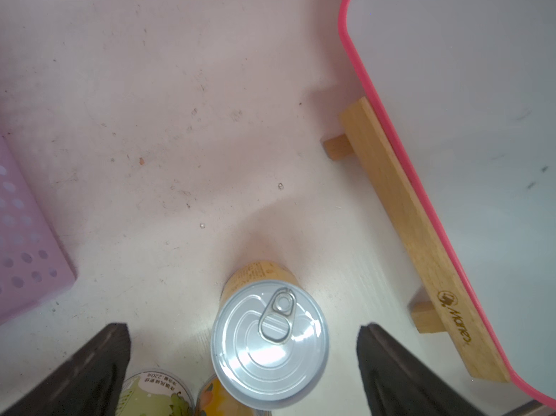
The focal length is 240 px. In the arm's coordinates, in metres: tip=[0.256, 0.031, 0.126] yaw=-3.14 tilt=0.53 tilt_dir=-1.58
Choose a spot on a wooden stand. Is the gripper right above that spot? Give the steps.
Wooden stand: at (450, 314)
Going straight down, the gripper lands at: (249, 292)
Error right in the image: about 0.134 m
Error up in the image: about -0.014 m
Image right, in the arm's axes = (cos(yaw), sin(yaw)) = (cos(-3.14), sin(-3.14)) = (-1.000, -0.002)
Image up, in the arm's axes = (-sin(yaw), cos(yaw)) = (0.002, -1.000)
Move = error right * image right + error up * image up = 0.134 * (-1.000, -0.002) + (-0.014) * (0.002, -1.000) = (-0.134, 0.014) m
Target = tip + move = (0.256, 0.031) + (-0.134, 0.014) = (0.122, 0.045) m
Length of the move = sqrt((-0.134)^2 + 0.014^2) = 0.135 m
Lined up (within 0.02 m)? 0.135 >= 0.02, so no
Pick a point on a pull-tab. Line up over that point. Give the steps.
Pull-tab: at (279, 313)
Going straight down, the gripper lands at: (249, 292)
Error right in the image: about 0.019 m
Error up in the image: about -0.012 m
Image right, in the arm's axes = (cos(yaw), sin(yaw)) = (cos(-3.14), sin(-3.14)) = (-1.000, -0.002)
Image up, in the arm's axes = (-sin(yaw), cos(yaw)) = (0.002, -1.000)
Move = error right * image right + error up * image up = 0.019 * (-1.000, -0.002) + (-0.012) * (0.002, -1.000) = (-0.019, 0.012) m
Target = tip + move = (0.256, 0.031) + (-0.019, 0.012) = (0.237, 0.043) m
Length of the move = sqrt((-0.019)^2 + 0.012^2) = 0.022 m
Already lined up (within 0.02 m)? 0.022 >= 0.02, so no
